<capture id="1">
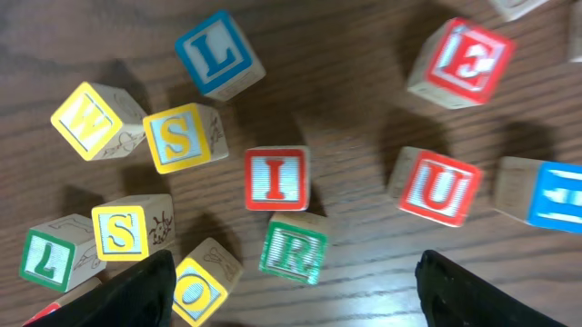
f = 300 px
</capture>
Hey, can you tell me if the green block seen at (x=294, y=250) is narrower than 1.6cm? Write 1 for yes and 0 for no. 0
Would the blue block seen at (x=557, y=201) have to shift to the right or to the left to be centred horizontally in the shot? left
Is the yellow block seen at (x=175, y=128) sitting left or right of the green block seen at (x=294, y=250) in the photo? left
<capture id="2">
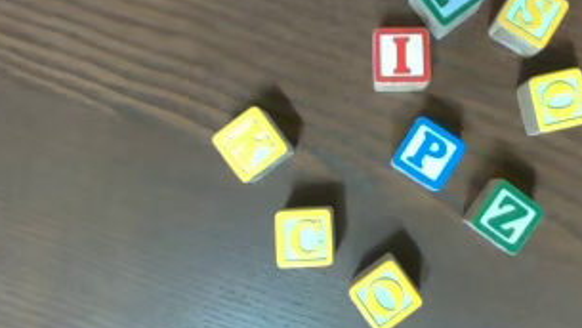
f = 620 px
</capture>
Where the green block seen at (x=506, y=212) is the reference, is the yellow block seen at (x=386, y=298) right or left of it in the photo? left
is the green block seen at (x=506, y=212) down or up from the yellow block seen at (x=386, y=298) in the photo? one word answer up
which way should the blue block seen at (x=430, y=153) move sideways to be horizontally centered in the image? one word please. left
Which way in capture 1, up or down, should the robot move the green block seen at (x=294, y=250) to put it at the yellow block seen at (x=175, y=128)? up
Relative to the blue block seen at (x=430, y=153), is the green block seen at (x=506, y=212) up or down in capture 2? down
